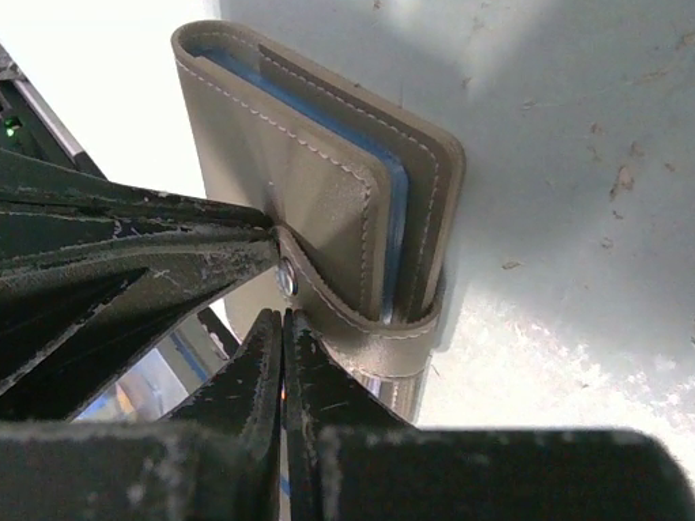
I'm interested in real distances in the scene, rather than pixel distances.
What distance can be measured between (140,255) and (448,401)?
0.276ft

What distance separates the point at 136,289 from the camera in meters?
0.128

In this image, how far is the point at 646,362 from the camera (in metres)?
0.100

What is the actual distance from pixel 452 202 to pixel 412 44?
0.029 metres

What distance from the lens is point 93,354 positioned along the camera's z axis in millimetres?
136

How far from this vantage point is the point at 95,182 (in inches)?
4.73

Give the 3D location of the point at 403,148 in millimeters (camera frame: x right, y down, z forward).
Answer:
(10, -21, 112)

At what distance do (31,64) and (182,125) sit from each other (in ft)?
0.609

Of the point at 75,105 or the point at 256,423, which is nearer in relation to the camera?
the point at 256,423

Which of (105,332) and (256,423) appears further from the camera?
(105,332)

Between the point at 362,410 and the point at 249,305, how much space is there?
0.099 meters

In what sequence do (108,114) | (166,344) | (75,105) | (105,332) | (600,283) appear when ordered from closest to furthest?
(600,283) < (105,332) < (108,114) < (75,105) < (166,344)

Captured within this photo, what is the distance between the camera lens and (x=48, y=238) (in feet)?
0.342

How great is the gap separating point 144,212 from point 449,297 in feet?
0.227

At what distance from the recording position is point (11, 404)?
124 millimetres

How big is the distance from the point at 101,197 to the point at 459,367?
8.9 cm

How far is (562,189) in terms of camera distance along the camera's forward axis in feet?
0.313

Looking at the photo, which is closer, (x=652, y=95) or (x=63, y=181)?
(x=652, y=95)

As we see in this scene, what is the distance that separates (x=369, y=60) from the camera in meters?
0.113

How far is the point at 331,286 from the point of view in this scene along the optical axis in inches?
5.30

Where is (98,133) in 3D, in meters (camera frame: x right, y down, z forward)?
(-0.122, -0.062, 0.273)

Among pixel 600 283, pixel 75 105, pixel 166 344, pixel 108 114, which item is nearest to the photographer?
pixel 600 283

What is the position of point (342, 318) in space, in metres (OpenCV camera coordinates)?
(-0.002, 0.013, 0.131)
